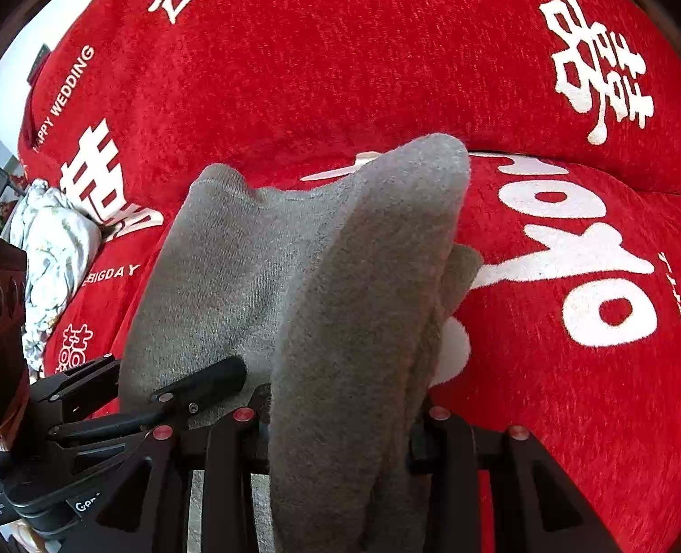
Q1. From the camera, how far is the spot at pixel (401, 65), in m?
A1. 0.20 m

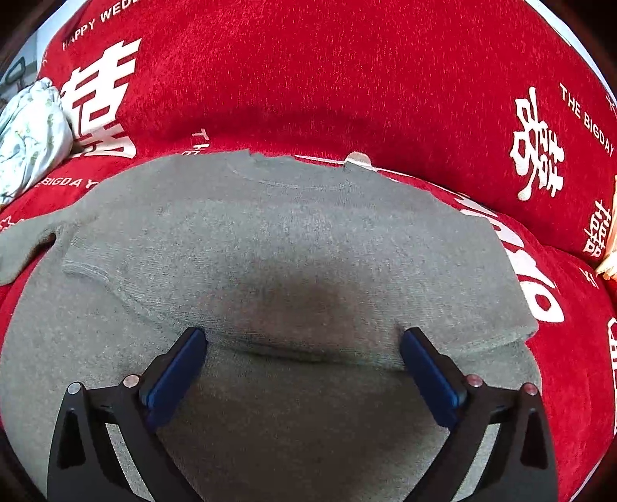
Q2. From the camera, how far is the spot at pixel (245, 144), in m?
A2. 0.32 m

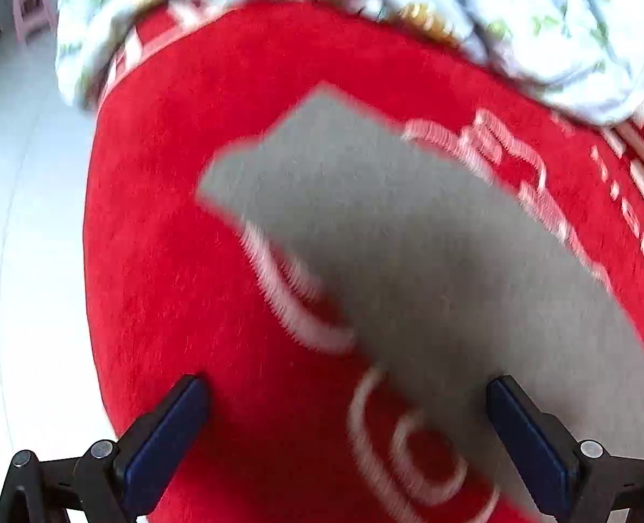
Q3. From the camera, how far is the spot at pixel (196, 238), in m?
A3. 0.11 m

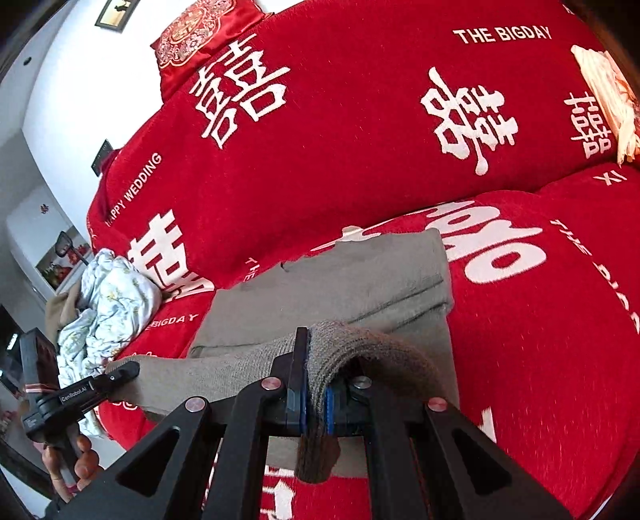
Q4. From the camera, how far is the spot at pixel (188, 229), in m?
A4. 0.59 m

